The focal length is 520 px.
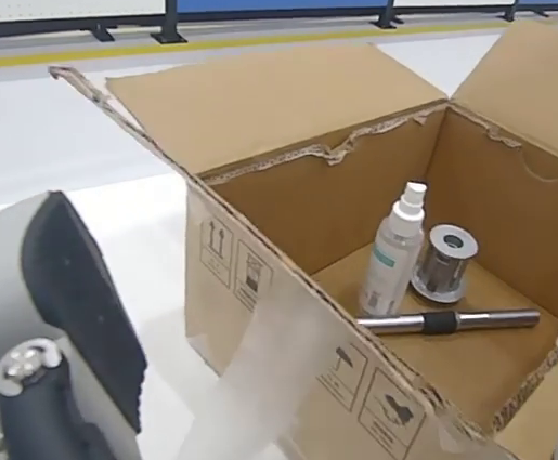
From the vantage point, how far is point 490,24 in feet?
12.25

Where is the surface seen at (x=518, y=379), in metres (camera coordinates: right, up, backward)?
(0.211, -0.134, -0.443)

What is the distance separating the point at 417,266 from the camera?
0.50 metres

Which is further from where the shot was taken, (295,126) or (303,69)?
(303,69)

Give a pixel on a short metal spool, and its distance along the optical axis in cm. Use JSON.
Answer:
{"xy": [449, 264], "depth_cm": 46.5}

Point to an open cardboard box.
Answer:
(328, 388)

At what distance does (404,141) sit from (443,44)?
3.10 m

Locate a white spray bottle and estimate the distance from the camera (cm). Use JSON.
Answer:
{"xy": [391, 248], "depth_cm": 43.6}

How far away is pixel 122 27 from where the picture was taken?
98.96 inches

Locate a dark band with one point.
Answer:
(449, 323)

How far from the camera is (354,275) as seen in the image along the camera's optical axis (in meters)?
0.53

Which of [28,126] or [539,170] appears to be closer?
[539,170]

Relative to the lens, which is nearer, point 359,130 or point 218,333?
point 218,333

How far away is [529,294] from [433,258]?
0.453 ft

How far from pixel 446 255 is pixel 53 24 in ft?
7.82

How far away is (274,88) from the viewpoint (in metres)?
0.45

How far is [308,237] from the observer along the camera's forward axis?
49.2 cm

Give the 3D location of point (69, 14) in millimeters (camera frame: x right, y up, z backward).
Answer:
(-932, 960, -2339)

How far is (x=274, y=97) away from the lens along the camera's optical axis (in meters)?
0.44

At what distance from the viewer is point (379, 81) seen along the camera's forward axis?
50.7cm

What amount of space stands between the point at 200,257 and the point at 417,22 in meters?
3.63
